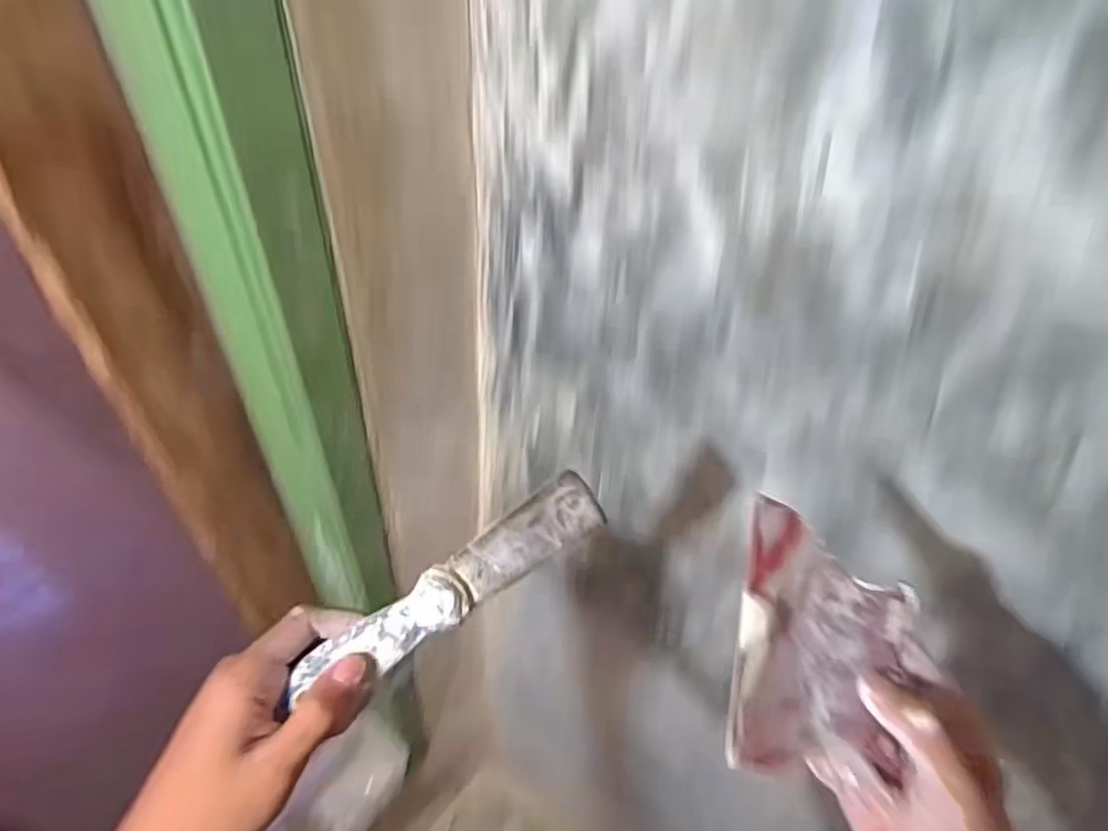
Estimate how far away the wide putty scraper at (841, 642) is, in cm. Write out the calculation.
Opposite edges: (764, 494), (764, 770)
Physical span across the line of sight ≈ 13.0 cm
Span in pixels = 770 − 494 = 276 px
Focal length ≈ 690 px
Distance from the camera = focal length × physical span ÷ span in pixels = 690 × 13.0 ÷ 276 = 32.5 cm
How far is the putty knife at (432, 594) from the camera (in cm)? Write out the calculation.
Opposite edges: (284, 711), (594, 493)
Physical span across the line of sight ≈ 20.2 cm
Span in pixels = √((594 − 284)² + (711 − 493)²) = 379 px
Distance from the camera = focal length × physical span ÷ span in pixels = 690 × 20.2 ÷ 379 = 36.8 cm
